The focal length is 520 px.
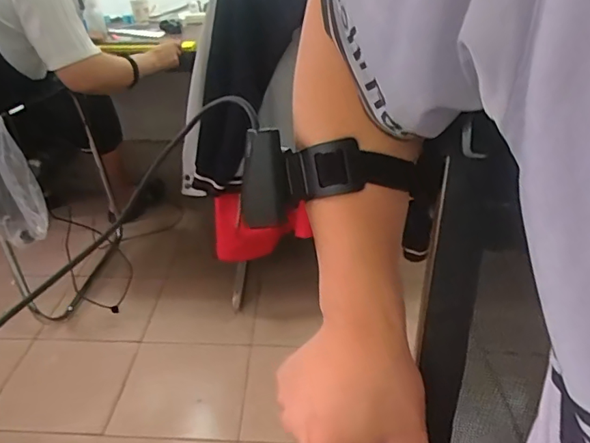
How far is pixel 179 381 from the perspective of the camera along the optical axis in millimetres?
1284

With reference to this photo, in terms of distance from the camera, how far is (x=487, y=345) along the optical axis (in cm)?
36.5

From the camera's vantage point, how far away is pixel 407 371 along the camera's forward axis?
33.5 centimetres

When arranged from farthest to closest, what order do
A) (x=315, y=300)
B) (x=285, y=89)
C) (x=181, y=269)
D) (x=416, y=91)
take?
(x=181, y=269), (x=315, y=300), (x=285, y=89), (x=416, y=91)

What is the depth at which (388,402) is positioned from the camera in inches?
12.92

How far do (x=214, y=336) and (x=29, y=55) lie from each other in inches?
33.67

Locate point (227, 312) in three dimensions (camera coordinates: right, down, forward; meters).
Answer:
(-0.203, 0.269, 1.540)

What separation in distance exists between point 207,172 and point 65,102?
0.523 metres

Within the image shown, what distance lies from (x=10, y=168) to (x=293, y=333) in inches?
32.66

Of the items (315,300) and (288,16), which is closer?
(288,16)

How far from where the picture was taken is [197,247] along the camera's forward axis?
1.893 m

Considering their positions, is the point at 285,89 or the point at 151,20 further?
the point at 151,20

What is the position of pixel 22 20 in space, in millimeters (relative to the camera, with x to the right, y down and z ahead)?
(-612, -451, 1137)

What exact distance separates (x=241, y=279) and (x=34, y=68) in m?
0.769

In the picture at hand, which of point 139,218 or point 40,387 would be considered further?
point 139,218

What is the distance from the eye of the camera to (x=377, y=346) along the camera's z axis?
331mm

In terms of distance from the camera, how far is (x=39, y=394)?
3.986 ft

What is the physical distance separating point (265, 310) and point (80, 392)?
0.532m

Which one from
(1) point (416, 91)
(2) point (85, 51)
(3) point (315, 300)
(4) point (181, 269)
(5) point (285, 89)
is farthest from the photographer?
(4) point (181, 269)

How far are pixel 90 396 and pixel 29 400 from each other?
13.8cm

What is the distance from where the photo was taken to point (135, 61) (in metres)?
1.348

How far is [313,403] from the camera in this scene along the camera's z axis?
33.3cm

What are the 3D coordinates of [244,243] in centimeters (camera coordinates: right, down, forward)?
(-13.0, 5.7, 133.4)
